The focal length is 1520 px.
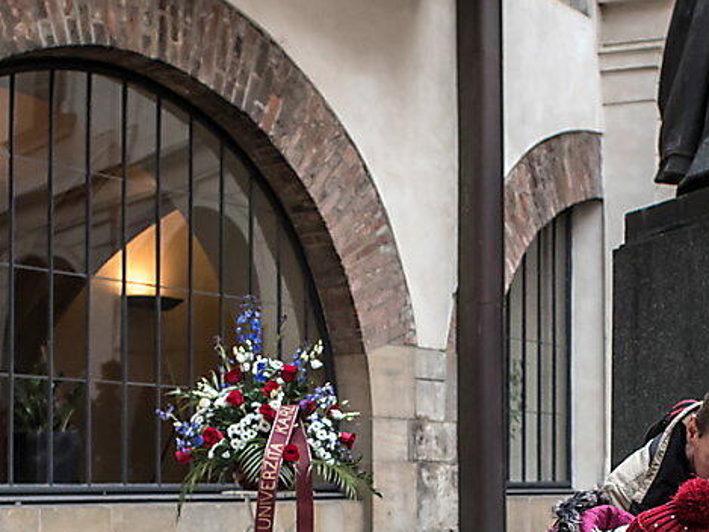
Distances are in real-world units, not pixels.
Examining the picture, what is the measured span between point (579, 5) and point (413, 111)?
8.91 feet

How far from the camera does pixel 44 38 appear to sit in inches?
360

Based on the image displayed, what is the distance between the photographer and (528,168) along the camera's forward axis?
1316 cm

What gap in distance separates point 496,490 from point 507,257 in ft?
6.58

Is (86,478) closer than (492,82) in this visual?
Yes

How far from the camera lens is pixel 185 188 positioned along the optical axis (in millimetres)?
10599

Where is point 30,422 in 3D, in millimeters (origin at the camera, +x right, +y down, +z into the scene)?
(-2011, 972, 9411)

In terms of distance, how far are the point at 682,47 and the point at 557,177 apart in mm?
7095

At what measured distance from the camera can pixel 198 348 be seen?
10.5m

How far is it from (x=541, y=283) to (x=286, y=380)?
22.1ft

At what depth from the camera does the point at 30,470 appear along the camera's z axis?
9.38m

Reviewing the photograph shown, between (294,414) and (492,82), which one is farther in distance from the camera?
(492,82)

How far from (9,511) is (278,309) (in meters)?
3.00

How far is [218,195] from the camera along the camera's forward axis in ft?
35.7

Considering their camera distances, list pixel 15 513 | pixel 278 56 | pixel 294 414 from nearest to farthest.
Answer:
pixel 294 414 → pixel 15 513 → pixel 278 56

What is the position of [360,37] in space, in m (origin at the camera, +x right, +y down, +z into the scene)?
(0.05, -1.74, 11.61)

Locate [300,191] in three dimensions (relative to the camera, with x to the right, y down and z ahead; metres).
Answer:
(-0.40, -0.55, 11.15)

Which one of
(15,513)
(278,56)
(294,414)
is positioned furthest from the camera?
(278,56)

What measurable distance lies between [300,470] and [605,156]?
7.58 metres

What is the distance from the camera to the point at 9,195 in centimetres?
938

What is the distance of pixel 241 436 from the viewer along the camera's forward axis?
723 cm

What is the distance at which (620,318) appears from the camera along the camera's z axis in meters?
6.35

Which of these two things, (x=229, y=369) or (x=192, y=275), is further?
(x=192, y=275)
